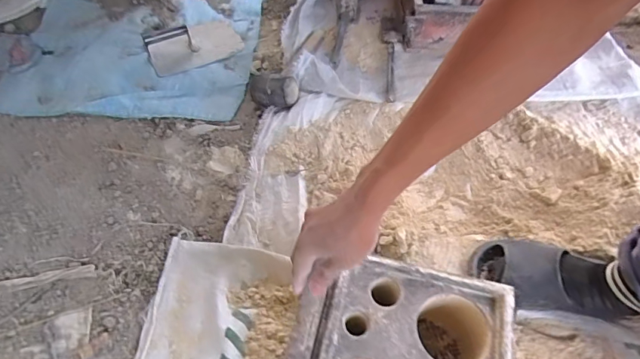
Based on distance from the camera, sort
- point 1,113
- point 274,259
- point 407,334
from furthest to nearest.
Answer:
point 1,113 → point 274,259 → point 407,334

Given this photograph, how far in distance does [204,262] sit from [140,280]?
11.0 cm

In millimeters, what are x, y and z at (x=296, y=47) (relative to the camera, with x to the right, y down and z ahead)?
(-56, -325, 1028)

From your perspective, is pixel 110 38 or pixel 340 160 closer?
pixel 340 160

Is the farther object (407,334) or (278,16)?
(278,16)

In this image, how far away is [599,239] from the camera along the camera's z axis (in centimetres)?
69.4

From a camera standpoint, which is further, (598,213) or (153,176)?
(153,176)

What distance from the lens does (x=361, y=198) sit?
369mm

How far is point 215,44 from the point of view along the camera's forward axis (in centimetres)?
102.4

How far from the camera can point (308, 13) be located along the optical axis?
42.85 inches

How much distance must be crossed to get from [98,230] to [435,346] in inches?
23.35

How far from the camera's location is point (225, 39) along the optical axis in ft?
3.383

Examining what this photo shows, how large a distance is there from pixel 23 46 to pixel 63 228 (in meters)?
0.519

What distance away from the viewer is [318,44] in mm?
1036

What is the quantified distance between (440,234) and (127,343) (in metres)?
0.531

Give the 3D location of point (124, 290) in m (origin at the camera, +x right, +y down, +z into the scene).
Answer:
(-0.318, 0.181, 0.683)

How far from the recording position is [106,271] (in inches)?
27.64

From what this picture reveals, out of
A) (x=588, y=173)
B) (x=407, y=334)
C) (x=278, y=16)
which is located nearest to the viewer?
(x=407, y=334)

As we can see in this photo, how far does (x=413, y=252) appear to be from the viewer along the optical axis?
69.9cm

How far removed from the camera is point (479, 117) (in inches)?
12.66

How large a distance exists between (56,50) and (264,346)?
2.804 feet

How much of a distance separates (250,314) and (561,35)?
553mm

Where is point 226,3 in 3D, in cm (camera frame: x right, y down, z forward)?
(-25.0, -47.3, 112.4)
